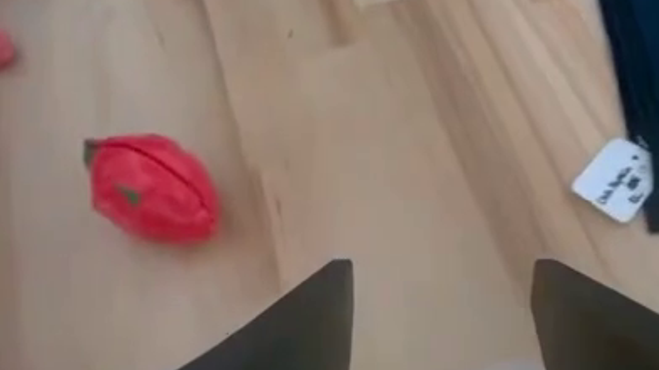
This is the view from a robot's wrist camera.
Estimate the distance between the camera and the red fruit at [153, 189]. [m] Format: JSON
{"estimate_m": 0.262}
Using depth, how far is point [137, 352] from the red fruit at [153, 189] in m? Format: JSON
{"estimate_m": 0.079}
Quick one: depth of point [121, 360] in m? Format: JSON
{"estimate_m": 0.271}
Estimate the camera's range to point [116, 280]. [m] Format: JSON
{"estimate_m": 0.289}
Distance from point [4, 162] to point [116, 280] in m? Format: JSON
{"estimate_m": 0.102}
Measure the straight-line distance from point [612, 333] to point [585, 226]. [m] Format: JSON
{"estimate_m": 0.228}
